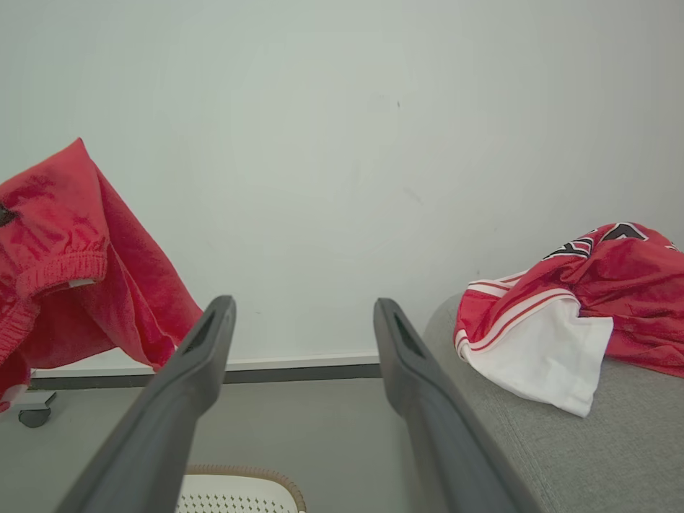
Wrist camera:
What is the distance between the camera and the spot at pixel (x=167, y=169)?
690 millimetres
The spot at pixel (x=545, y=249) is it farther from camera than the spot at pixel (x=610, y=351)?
Yes
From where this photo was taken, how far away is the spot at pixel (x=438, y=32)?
614 millimetres
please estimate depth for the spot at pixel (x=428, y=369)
79 millimetres
